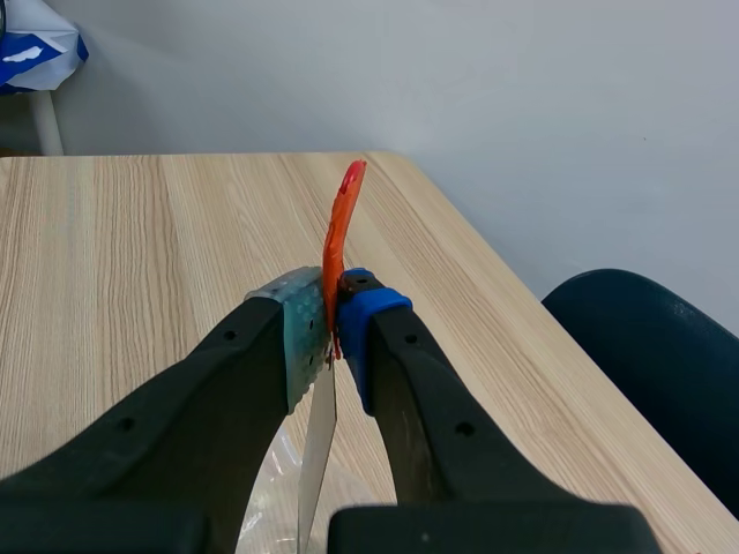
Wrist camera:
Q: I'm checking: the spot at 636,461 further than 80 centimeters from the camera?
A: No.
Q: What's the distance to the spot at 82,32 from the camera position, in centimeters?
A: Approx. 73.7 centimeters.
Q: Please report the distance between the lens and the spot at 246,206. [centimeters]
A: Approx. 57.1 centimeters.
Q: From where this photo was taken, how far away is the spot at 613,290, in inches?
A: Approx. 20.3 inches.
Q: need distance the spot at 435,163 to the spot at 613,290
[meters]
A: Approx. 0.370 meters.
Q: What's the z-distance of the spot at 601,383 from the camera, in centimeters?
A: Approx. 47.3 centimeters.
